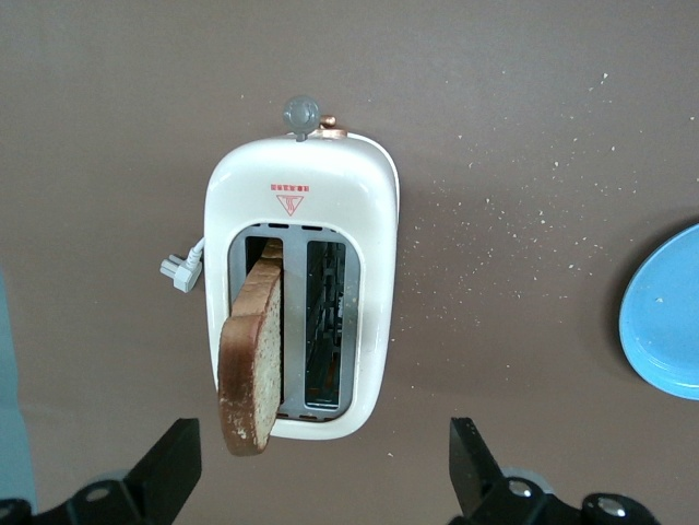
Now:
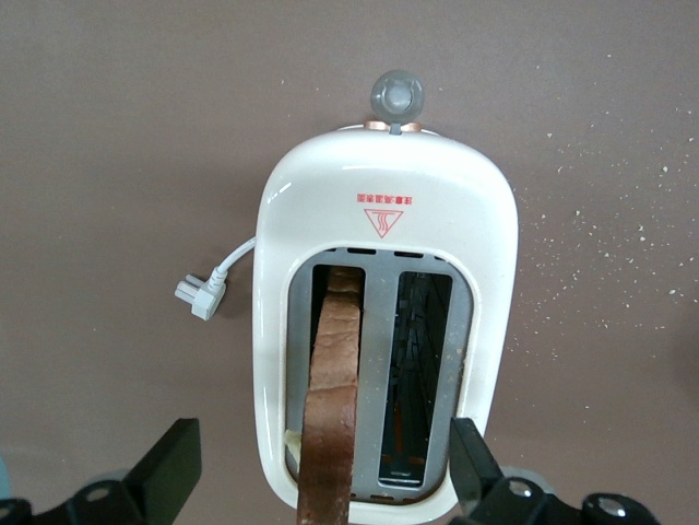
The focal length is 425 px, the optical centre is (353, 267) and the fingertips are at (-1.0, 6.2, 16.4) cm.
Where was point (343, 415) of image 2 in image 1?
[249, 330]
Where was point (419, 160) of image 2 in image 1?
[313, 159]
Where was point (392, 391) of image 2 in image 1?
[326, 342]
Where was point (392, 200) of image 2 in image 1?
[295, 188]
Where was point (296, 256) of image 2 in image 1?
[231, 229]
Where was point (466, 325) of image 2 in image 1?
[358, 280]
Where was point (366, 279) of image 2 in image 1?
[283, 246]
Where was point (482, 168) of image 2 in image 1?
[360, 165]
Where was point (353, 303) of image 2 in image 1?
[276, 265]
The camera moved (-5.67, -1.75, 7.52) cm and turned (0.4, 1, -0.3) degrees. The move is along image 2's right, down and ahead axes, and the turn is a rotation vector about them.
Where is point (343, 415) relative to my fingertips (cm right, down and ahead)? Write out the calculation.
In image 1: (249, 330)
Lens distortion: small
With the camera's turn undone = (249, 330) rotated by (-0.4, -1, 0.3) degrees = (241, 333)
Disparity in x = 241 − 343 = -102 px
Pixels from centre = 241 − 353 = -112 px
Depth = (focal length × move right − pixels from centre × move ahead) / disparity = (425 × (-5.67) − (-112) × 7.52) / (-102) = (-2409.75 − (-842.24)) / (-102) = -1567.51 / (-102) = 15.4 cm
Right of the camera = (x − centre x) × depth / focal length = (343 − 353) × 15.4 / 425 = -0.4 cm
Down from the camera = (y − centre y) × depth / focal length = (415 − 267) × 15.4 / 425 = 5.4 cm
Offset = (right, down, depth) − fingertips = (-0.4, 5.4, 15.4) − (-1.0, 6.2, 16.4) = (0.6, -0.8, -1.0) cm
If I closed now, would that point be between the fingertips? yes
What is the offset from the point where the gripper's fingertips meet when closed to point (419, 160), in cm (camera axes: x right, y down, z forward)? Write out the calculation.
In image 1: (313, 159)
Lens distortion: small
With the camera's turn undone = (313, 159) rotated by (-0.4, -1, 0.3) degrees = (306, 162)
Disparity in x = 306 − 419 = -113 px
Pixels from centre = 306 − 353 = -47 px
Depth = (focal length × move right − pixels from centre × move ahead) / disparity = (425 × (-5.67) − (-47) × 7.52) / (-113) = (-2409.75 − (-353.44)) / (-113) = -2056.31 / (-113) = 18.2 cm
Right of the camera = (x − centre x) × depth / focal length = (419 − 353) × 18.2 / 425 = 2.8 cm
Down from the camera = (y − centre y) × depth / focal length = (160 − 267) × 18.2 / 425 = -4.6 cm
Offset = (right, down, depth) − fingertips = (2.8, -4.6, 18.2) − (-1.0, 6.2, 16.4) = (3.8, -10.8, 1.8) cm
If I closed now, would that point be between the fingertips? no
